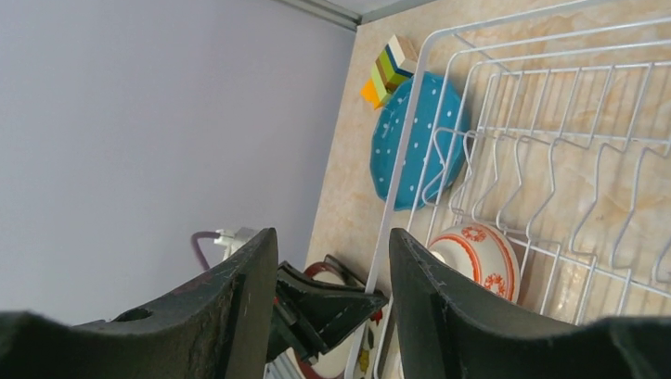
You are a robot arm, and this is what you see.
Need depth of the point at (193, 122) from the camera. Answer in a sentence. From where the picture was taken, the point at (193, 122) is about 0.756 m away.
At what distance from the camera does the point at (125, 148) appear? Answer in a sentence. In camera coordinates, the point at (125, 148) has a depth of 0.713 m.
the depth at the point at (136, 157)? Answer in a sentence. The camera depth at the point at (136, 157) is 0.724 m.
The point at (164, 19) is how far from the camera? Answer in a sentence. Judging by eye, the point at (164, 19) is 0.701 m from the camera.
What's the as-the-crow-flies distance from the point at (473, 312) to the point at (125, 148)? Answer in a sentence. The actual distance between the point at (473, 312) and the point at (125, 148) is close to 0.758 m.
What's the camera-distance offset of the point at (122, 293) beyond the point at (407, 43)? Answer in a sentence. The depth of the point at (122, 293) minus the depth of the point at (407, 43) comes out to 0.140 m.
